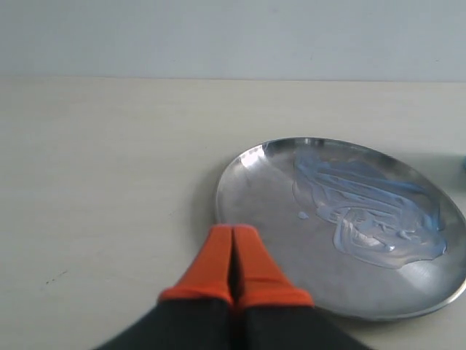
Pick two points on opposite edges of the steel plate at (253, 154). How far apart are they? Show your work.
Actual size ≈ 25.9 cm
Edge pixels: (257, 146), (448, 303)
Apparent size = √((448 − 257)² + (303 − 146)²) = 247 px
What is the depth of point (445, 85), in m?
0.70
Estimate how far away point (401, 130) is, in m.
0.55
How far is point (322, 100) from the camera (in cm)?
61.8
